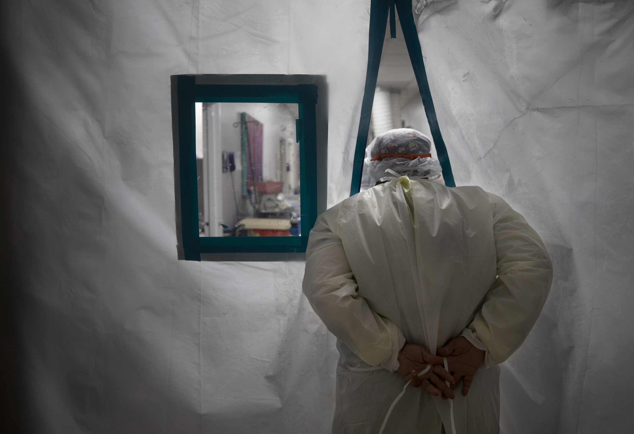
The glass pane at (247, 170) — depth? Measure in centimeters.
Roughly 130.4 centimeters
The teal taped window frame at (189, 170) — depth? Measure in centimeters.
Roughly 130.7 centimeters
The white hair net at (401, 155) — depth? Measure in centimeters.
Roughly 123.7 centimeters
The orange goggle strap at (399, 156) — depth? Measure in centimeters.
Roughly 123.5 centimeters
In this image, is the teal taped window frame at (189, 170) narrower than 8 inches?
No
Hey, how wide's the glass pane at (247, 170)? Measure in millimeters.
Roughly 287 millimeters
